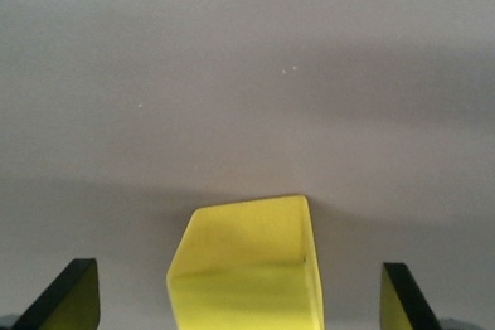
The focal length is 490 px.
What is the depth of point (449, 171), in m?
0.202
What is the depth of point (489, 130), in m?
0.197
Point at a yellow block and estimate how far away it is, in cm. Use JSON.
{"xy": [243, 284], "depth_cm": 16.4}
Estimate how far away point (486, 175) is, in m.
0.202
